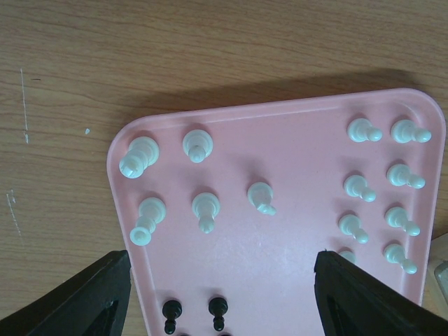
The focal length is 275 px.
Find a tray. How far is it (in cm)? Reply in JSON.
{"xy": [280, 266], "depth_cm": 21.5}
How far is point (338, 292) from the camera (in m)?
0.076
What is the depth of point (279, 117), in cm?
18.0
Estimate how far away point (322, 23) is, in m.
0.166
